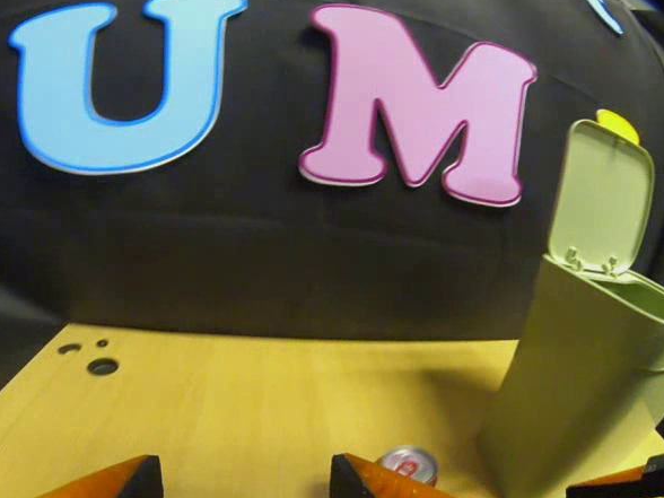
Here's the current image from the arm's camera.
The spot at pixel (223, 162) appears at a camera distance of 46.5 cm.
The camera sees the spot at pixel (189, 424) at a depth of 37.8 cm.
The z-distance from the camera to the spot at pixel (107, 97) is 38.3 cm.
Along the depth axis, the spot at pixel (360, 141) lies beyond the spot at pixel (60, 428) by 18.7 cm.
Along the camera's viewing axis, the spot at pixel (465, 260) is 59.7 cm out.
